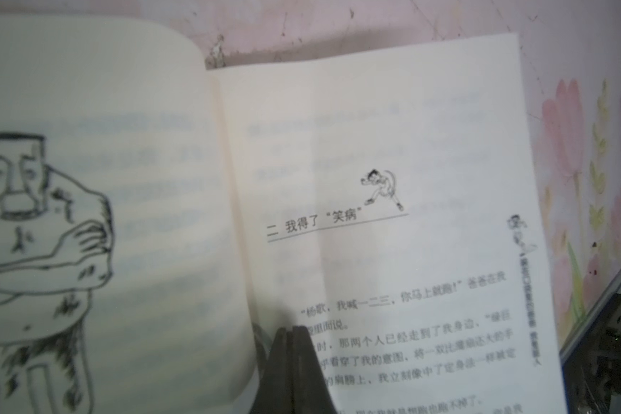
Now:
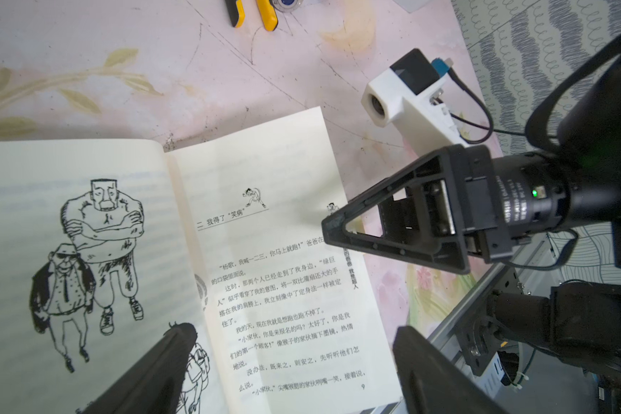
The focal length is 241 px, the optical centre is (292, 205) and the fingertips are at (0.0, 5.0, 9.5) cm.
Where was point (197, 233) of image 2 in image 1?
[266, 247]
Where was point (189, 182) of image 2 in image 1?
[257, 142]
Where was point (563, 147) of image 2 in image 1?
out of view
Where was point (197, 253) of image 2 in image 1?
[260, 283]
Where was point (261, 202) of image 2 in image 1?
[395, 200]
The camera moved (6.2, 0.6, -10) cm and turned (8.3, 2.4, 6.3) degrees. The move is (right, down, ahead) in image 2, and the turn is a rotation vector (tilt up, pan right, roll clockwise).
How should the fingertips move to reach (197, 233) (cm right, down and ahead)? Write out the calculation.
Same point in image 1: (266, 247)
Lens distortion: small
With the camera's turn undone = (266, 247) rotated by (-8.3, -2.4, -6.3) degrees = (262, 288)
Parallax in x = 262 - 197 = 65 px
Pixels from centre = 262 - 292 = -30 px
Depth = (focal length * move right - pixels from centre * move ahead) / parallax = (241 * 6.2 - (-30) * (-10)) / 65 = (1494.2 - 300) / 65 = 1194.2 / 65 = 18.4 cm
Right of the camera = (x - centre x) * depth / focal length = (197 - 292) * 18.4 / 241 = -7.3 cm
Down from the camera = (y - centre y) * depth / focal length = (233 - 205) * 18.4 / 241 = 2.1 cm
From the fingertips = (right, down, depth) - fingertips = (-7.3, 2.1, 18.4) - (0.0, 5.0, 9.5) = (-7.3, -2.9, 8.9) cm
If I closed now, would that point be between the fingertips? no
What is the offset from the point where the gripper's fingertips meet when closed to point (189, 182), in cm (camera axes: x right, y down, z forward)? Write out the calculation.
Same point in image 1: (257, 142)
Lens distortion: small
With the camera's turn undone = (257, 142) rotated by (-8.3, -2.4, -6.3) degrees = (243, 182)
Parallax in x = 243 - 189 = 54 px
Pixels from centre = 243 - 292 = -49 px
Depth = (focal length * move right - pixels from centre * move ahead) / parallax = (241 * 6.2 - (-49) * (-10)) / 54 = (1494.2 - 490) / 54 = 1004.2 / 54 = 18.6 cm
Right of the camera = (x - centre x) * depth / focal length = (189 - 292) * 18.6 / 241 = -7.9 cm
Down from the camera = (y - centre y) * depth / focal length = (182 - 205) * 18.6 / 241 = -1.8 cm
From the fingertips = (right, down, depth) - fingertips = (-7.9, -1.8, 18.6) - (0.0, 5.0, 9.5) = (-7.9, -6.8, 9.1) cm
If I closed now, would that point be between the fingertips? no
